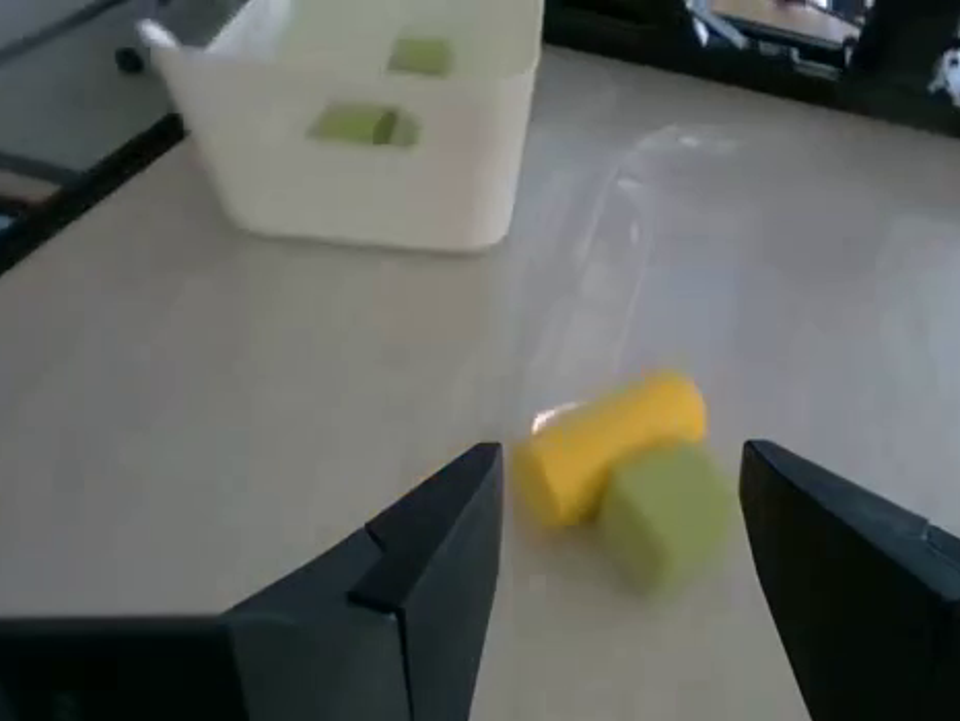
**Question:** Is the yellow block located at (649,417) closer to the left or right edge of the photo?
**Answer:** Right

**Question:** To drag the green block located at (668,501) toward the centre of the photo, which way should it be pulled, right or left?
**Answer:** Left

